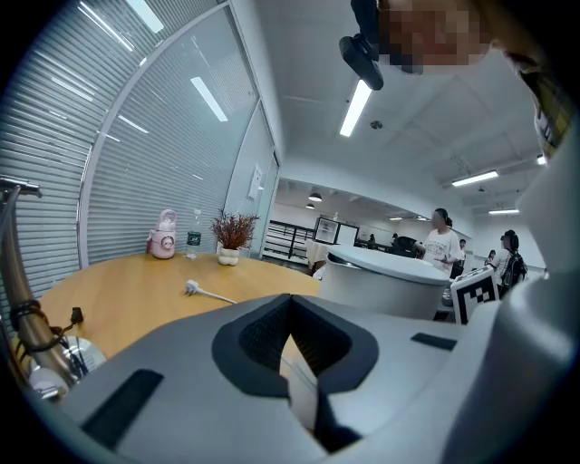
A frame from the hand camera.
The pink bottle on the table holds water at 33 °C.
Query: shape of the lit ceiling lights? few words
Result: long, thin rectangles
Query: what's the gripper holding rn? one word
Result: Nothing
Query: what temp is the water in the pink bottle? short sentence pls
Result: The water in the pink bottle is at 33 °C.
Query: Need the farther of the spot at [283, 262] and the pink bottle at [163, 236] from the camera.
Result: The spot at [283, 262]
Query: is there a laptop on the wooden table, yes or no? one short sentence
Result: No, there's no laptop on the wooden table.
